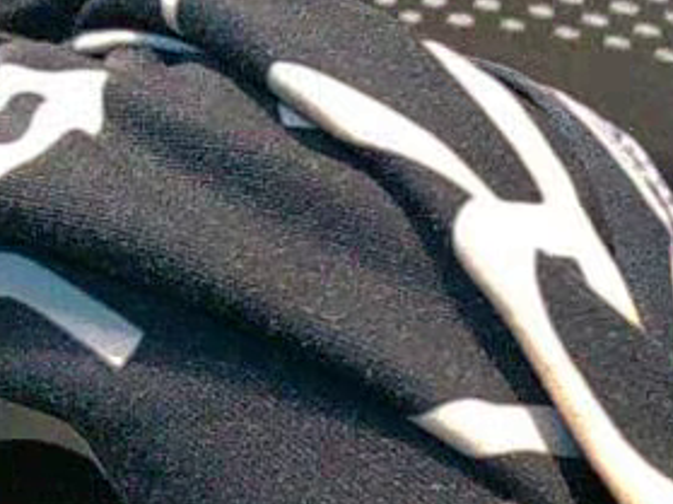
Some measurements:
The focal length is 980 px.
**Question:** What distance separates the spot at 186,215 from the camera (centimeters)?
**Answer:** about 7.8 cm

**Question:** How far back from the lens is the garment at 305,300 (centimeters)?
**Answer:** about 7.4 cm

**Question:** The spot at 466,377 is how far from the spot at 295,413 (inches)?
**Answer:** about 0.5 in

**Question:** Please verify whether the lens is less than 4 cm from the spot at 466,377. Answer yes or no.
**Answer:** no

